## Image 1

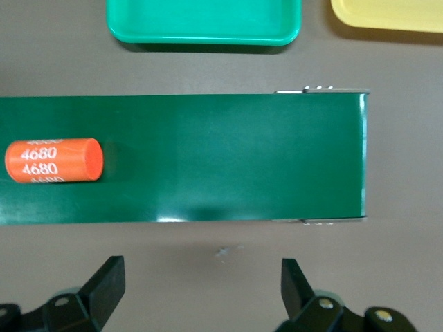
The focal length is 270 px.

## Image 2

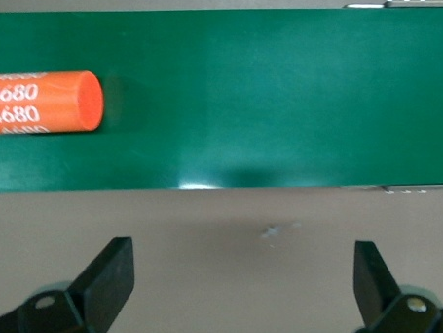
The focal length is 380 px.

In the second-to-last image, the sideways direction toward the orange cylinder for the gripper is left.
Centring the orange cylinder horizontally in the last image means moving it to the right.
